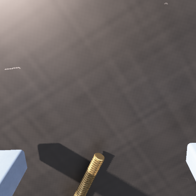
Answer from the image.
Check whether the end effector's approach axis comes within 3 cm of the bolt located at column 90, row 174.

Yes

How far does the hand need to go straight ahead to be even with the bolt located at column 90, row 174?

Roughly 0.4 in

